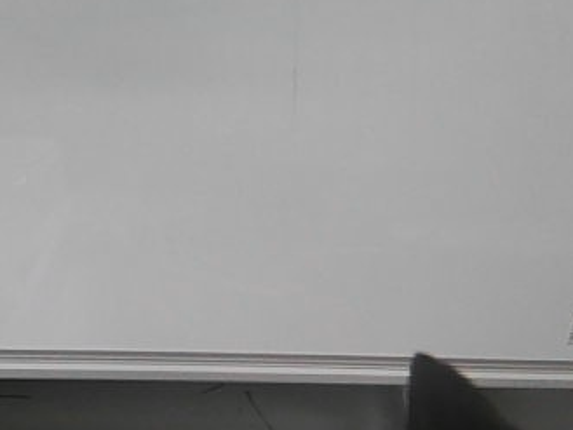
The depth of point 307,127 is 0.367 meters.
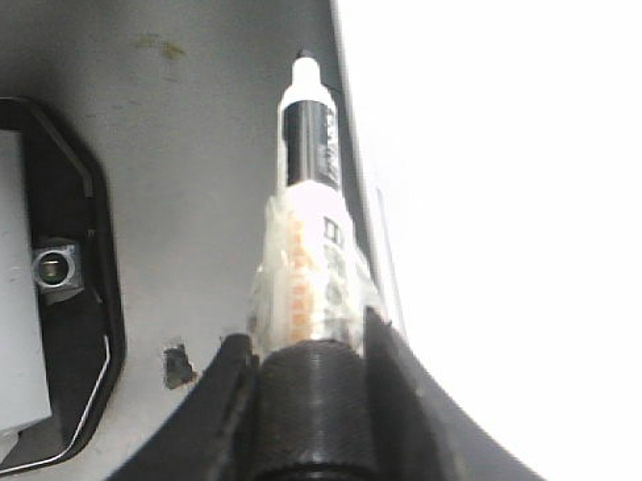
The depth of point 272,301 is 0.115 meters.
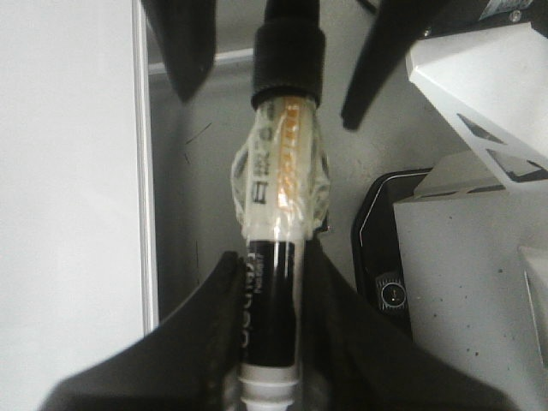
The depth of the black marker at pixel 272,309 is 0.105 meters.
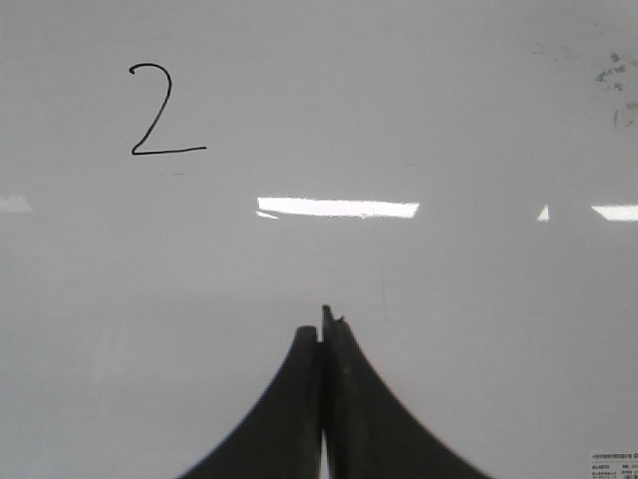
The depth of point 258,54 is 0.366 meters.
